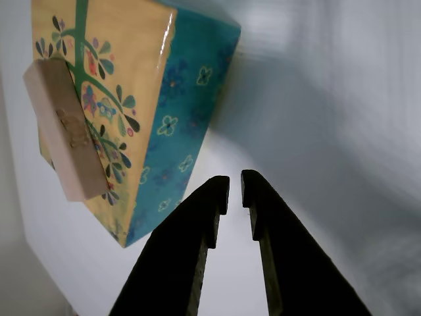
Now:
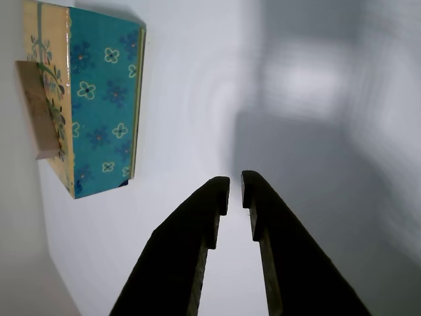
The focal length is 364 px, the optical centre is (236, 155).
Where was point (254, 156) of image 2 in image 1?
[410, 213]
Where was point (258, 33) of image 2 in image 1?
out of view
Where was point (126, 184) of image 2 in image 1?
hidden
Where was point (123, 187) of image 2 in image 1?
hidden
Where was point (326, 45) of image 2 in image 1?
out of view
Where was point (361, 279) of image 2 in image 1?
out of view
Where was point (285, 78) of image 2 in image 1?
out of view
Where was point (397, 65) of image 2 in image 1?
out of view
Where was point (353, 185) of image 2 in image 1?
out of view
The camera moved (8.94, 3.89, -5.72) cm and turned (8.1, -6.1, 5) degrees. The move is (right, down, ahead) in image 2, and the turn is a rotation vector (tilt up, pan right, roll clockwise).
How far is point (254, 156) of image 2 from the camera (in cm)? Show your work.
Match in image 1: (410, 213)
Lens distortion: too large to triangulate
Depth by eye ≈ 19.1 cm
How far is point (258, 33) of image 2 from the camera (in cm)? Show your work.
Match in image 1: out of view, so can't triangulate
Depth by eye ≈ 17.6 cm
